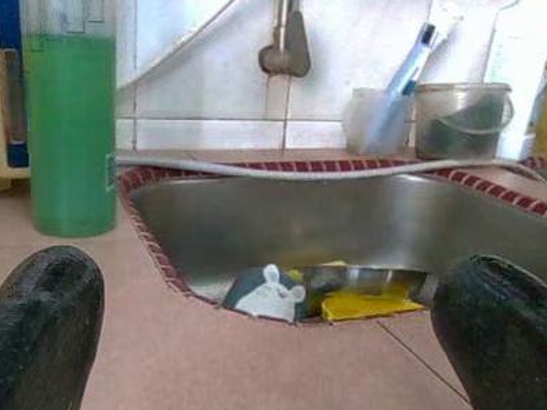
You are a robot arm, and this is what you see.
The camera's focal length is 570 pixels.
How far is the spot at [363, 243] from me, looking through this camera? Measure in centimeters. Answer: 68.7 cm
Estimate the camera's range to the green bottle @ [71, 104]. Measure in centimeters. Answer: 34.1 cm
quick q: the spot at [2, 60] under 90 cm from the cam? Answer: Yes
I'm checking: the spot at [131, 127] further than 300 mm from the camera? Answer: Yes
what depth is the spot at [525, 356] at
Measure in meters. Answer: 0.078 m
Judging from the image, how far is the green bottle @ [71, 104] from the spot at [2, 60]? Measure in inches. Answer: 3.4 in
